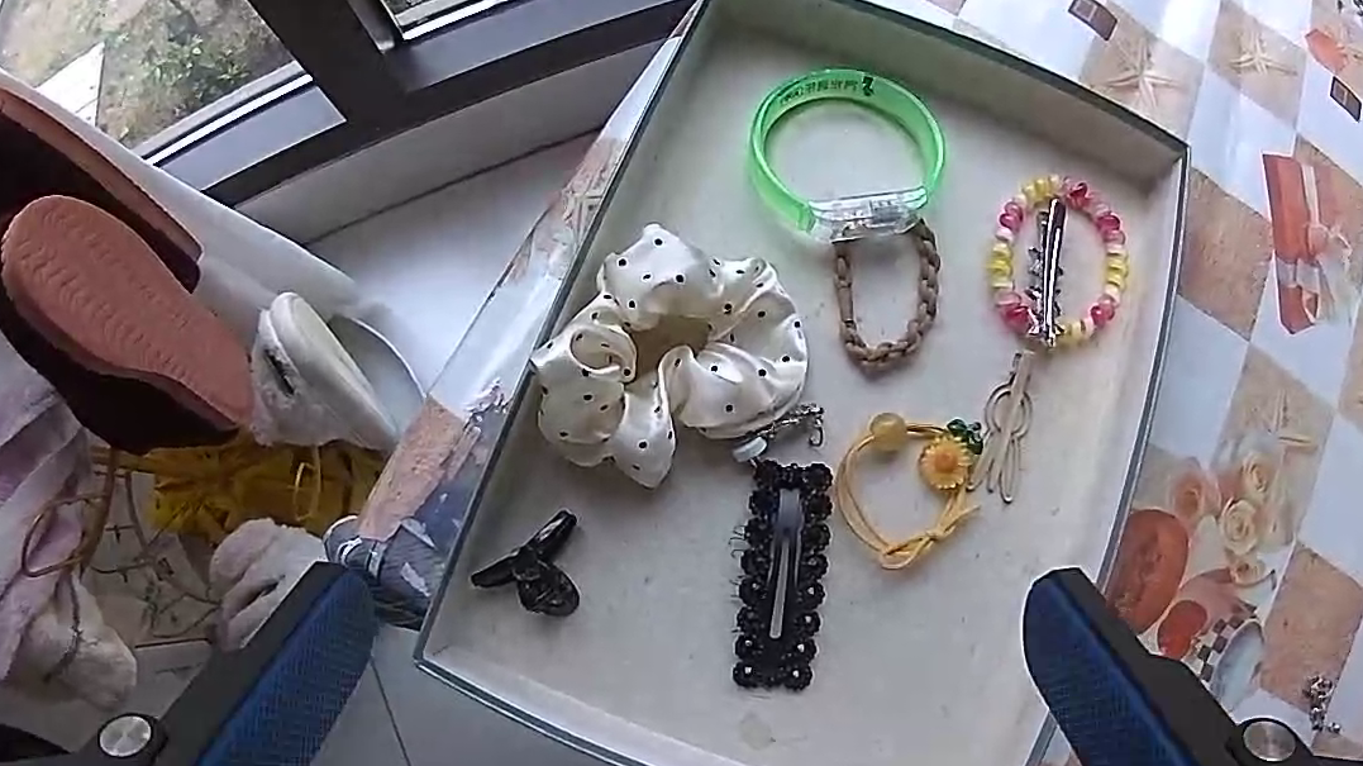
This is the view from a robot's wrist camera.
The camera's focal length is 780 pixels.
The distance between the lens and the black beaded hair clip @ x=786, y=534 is 0.265 m.
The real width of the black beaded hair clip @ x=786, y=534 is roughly 0.029 m.
